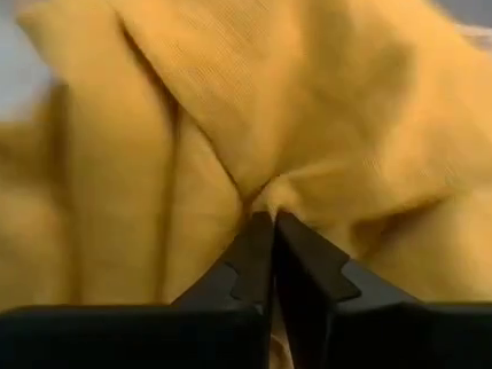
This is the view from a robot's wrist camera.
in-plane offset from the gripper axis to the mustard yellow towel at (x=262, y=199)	Left 0.4 centimeters, up 0.7 centimeters.
